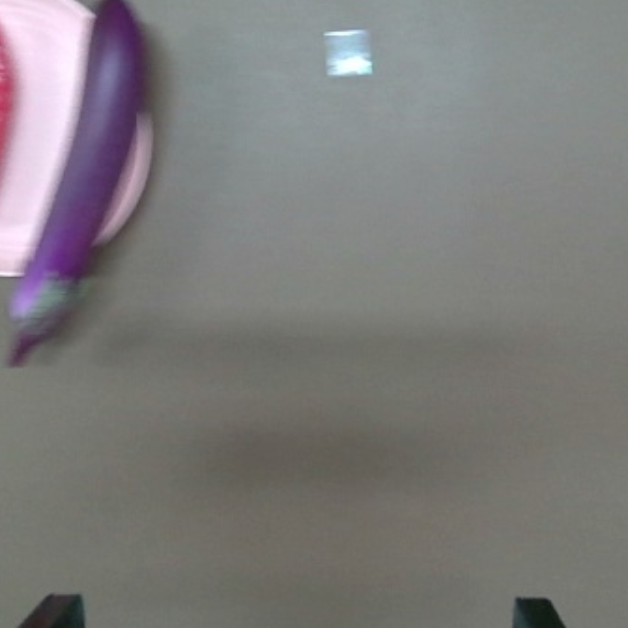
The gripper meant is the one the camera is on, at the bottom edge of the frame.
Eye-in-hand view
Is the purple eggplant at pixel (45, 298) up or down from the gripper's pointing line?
up
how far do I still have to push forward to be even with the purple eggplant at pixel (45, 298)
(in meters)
0.321 m
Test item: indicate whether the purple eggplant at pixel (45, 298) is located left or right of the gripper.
left
